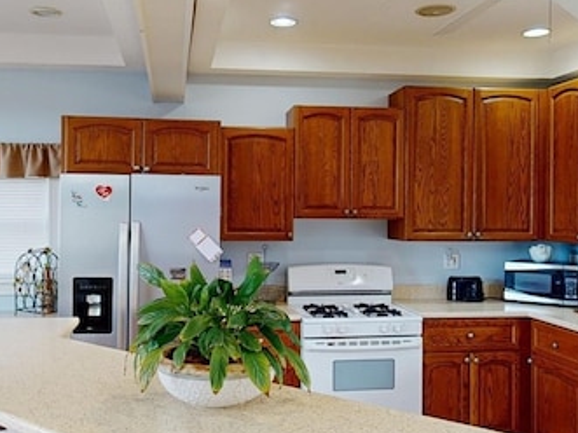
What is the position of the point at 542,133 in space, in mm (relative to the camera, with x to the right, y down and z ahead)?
(1719, -567, 4414)

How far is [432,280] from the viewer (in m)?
4.71

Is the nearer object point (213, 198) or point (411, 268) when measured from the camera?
point (213, 198)

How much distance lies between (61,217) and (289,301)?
1.63 meters

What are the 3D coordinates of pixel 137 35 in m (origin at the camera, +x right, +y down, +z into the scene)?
(-0.81, -0.96, 3.31)

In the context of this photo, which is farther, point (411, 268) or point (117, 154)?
point (411, 268)

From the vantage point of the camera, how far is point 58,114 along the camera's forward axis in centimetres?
425

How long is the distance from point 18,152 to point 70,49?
2.55 ft

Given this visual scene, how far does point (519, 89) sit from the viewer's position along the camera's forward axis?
443 cm

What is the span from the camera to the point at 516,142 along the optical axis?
14.5ft

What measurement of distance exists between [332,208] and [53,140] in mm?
1966

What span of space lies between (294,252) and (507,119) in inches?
67.8

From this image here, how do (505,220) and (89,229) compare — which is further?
(505,220)

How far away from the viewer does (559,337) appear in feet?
12.5

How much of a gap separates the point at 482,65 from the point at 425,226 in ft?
4.07

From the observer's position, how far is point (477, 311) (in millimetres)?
4119

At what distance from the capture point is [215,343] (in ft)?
4.70

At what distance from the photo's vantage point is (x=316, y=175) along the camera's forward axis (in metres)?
4.25

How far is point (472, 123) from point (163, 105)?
2131 mm

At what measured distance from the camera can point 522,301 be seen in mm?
4448

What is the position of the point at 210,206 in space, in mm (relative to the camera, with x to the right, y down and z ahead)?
(-488, -60, 3864)
